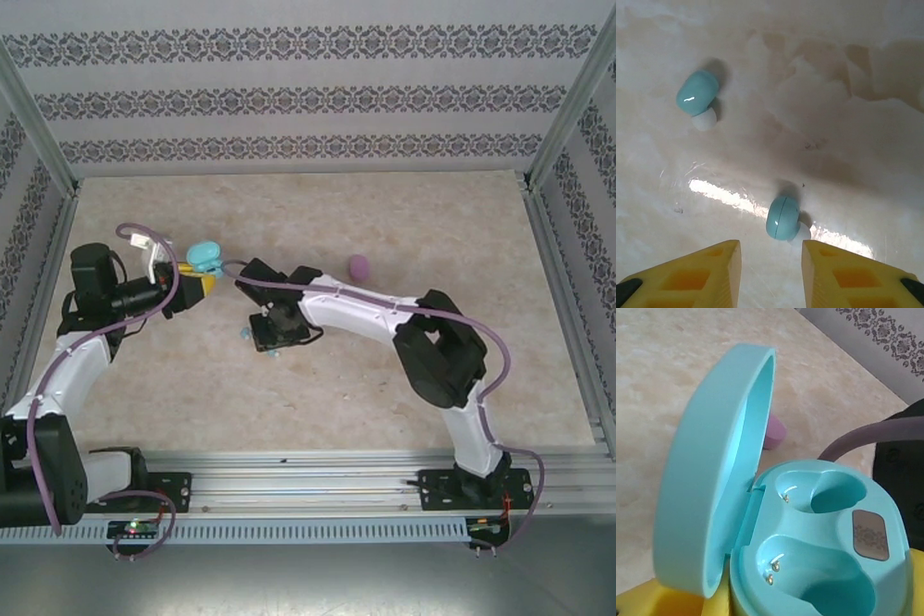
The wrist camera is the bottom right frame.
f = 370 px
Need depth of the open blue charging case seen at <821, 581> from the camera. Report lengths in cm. Approx. 7.9 cm.
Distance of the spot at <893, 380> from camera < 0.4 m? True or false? False.
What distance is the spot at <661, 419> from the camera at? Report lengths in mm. Approx. 424 mm.
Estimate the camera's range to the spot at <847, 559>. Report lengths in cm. Approx. 7.6 cm.
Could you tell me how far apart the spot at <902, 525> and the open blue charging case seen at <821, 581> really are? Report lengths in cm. Approx. 2.4 cm.
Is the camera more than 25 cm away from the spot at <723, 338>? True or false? True.
